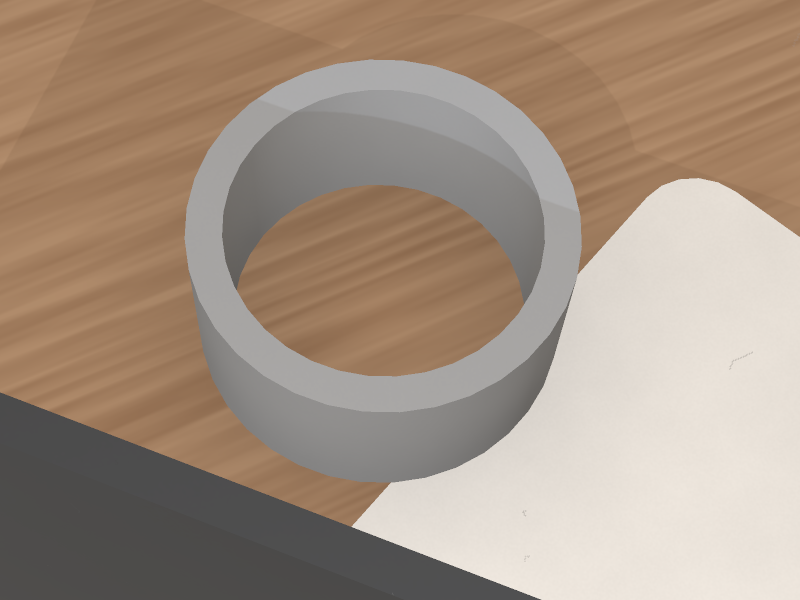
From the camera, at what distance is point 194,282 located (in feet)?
1.29

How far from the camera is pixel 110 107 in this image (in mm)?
470

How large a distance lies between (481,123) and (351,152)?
4.3 cm

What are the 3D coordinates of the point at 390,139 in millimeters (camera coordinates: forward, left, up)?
(440, 2, 41)

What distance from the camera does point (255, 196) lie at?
1.415 feet

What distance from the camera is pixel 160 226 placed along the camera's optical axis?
0.46 m

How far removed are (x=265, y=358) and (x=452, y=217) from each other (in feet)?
0.30

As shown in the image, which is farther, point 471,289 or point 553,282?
point 471,289

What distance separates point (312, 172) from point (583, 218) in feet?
0.24

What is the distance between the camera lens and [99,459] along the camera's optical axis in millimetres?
248

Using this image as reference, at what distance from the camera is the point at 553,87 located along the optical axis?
47.8 centimetres

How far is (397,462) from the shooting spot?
1.356 feet

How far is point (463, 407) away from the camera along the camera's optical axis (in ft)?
1.28

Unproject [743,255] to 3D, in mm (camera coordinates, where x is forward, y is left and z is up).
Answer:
(457, -92, 12)

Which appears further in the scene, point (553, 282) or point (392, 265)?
point (392, 265)

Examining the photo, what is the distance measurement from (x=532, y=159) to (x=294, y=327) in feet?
0.26

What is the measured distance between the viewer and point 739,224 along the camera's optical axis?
46.1 centimetres

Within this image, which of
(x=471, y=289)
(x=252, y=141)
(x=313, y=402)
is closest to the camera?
(x=313, y=402)

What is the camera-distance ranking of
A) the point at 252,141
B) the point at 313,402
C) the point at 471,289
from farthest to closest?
1. the point at 471,289
2. the point at 252,141
3. the point at 313,402

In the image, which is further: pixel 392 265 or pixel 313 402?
pixel 392 265

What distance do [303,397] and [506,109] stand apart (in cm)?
9.0

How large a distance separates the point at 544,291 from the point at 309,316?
7.5 centimetres

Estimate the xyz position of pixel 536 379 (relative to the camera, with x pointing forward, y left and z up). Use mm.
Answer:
(416, -33, -19)
